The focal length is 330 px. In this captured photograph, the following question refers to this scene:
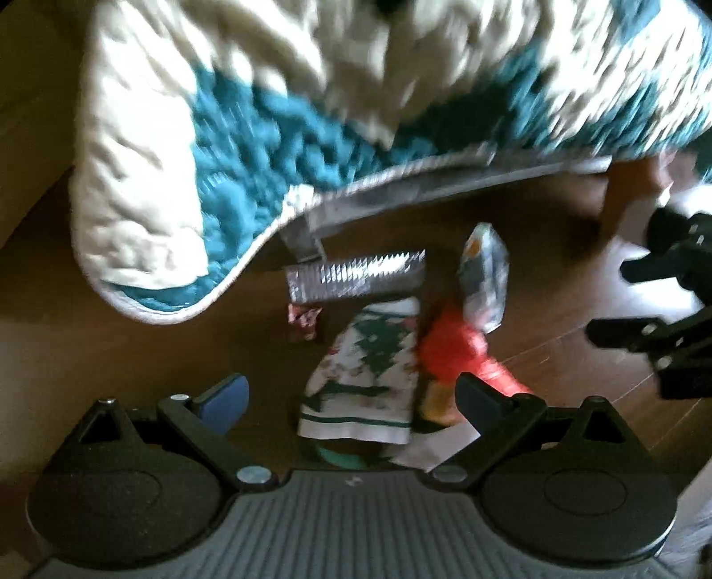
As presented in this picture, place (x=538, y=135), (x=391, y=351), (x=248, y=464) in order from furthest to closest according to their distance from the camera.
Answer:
(x=391, y=351)
(x=538, y=135)
(x=248, y=464)

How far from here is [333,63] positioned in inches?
4.42

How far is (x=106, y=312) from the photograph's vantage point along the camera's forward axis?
43.1 cm

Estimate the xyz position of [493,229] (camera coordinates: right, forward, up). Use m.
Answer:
(0.197, 0.427, 0.091)

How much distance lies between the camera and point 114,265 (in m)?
0.13

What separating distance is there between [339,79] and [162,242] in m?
0.11

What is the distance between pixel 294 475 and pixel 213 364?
1.302 feet

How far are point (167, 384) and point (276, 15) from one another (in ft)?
1.52

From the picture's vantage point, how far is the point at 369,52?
10.9 cm

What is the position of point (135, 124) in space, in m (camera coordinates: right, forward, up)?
(-0.076, 0.088, 0.060)

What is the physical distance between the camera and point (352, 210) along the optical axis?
322 mm

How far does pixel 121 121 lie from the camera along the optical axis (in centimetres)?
8.4

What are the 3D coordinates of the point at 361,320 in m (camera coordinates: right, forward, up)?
(0.011, 0.372, -0.029)

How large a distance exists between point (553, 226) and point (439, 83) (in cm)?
39.3

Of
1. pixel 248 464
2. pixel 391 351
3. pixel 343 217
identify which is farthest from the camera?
pixel 391 351

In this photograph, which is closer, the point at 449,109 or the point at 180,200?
the point at 180,200

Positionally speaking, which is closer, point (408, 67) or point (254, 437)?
point (408, 67)

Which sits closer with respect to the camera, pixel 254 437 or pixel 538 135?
pixel 538 135

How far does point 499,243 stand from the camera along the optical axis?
0.39 m

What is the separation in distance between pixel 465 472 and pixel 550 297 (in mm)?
436

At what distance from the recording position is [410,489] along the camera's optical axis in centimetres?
5.5

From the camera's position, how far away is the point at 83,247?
119 mm

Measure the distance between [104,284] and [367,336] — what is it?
11.12 inches
